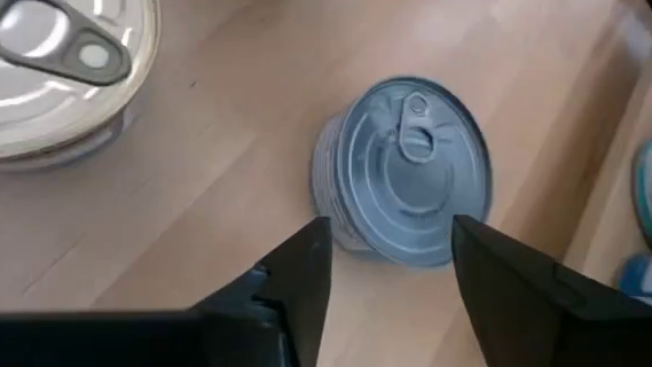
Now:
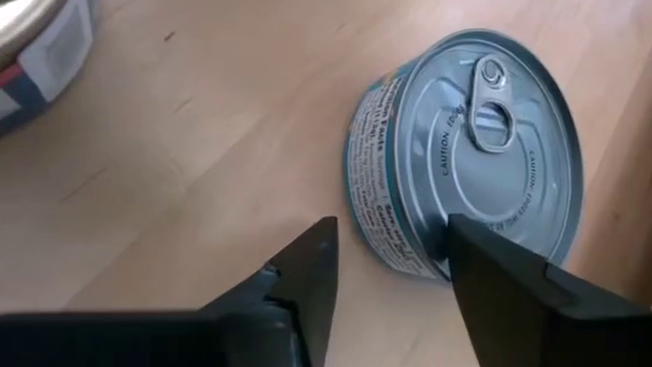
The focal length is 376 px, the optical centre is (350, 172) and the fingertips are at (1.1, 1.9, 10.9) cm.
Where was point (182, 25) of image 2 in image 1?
[205, 75]
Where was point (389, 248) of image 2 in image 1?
[344, 230]
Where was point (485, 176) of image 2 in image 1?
[412, 179]
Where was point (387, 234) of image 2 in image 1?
[338, 220]
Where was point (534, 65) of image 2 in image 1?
[452, 99]
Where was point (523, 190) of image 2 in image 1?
[444, 189]
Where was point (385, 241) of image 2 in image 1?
[341, 225]
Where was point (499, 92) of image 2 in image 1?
[423, 119]
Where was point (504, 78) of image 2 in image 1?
[427, 108]
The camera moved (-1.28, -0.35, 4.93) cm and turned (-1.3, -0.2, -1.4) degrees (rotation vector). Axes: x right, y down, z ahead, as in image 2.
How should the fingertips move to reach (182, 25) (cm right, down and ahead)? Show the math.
Match in image 1: (205, 75)
Lens distortion: small
Without the rotation = (205, 75) rotated by (1.3, 0.2, 1.4) degrees = (208, 62)
Parallax in y = 62 - 25 = 37 px
Pixels from centre = 62 - 172 = -110 px
Depth = (focal length * move down - pixels from centre * move ahead) / parallax = (376 * (-0.35) - (-110) * 4.93) / 37 = (-131.6 - (-542.3)) / 37 = 410.7 / 37 = 11.1 cm
Right of the camera = (x - centre x) * depth / focal length = (182 - 350) * 11.1 / 376 = -5.0 cm
Down from the camera = (y - centre y) * depth / focal length = (25 - 172) * 11.1 / 376 = -4.3 cm
Offset = (right, down, depth) - fingertips = (-5.0, -4.3, 11.1) - (1.1, 1.9, 10.9) = (-6.1, -6.2, 0.2) cm
Would closing now pinch that exact spot? no
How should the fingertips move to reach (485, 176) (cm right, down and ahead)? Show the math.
Match in image 1: (412, 179)
Lens distortion: small
Without the rotation = (412, 179) rotated by (1.3, 0.2, 1.4) degrees = (413, 172)
Parallax in x = 413 - 485 = -72 px
Pixels from centre = 413 - 350 = 63 px
Depth = (focal length * move right - pixels from centre * move ahead) / parallax = (376 * (-1.28) - 63 * 4.93) / (-72) = (-481.28 - 310.59) / (-72) = -791.87 / (-72) = 11.0 cm
Right of the camera = (x - centre x) * depth / focal length = (485 - 350) * 11.0 / 376 = 3.9 cm
Down from the camera = (y - centre y) * depth / focal length = (176 - 172) * 11.0 / 376 = 0.1 cm
Offset = (right, down, depth) - fingertips = (3.9, 0.1, 11.0) - (1.1, 1.9, 10.9) = (2.8, -1.8, 0.1) cm
Would closing now pinch that exact spot? maybe
